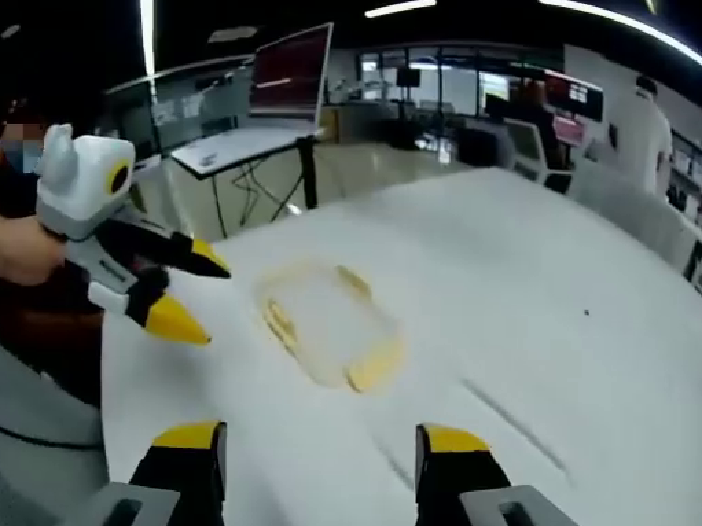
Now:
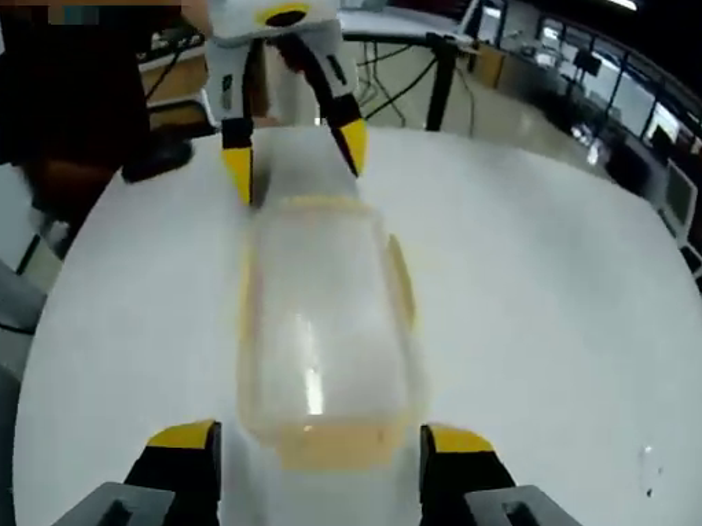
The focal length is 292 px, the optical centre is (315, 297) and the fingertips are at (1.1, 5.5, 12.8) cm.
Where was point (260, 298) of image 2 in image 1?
[294, 332]
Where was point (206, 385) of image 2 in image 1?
[283, 402]
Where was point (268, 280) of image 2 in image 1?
[293, 321]
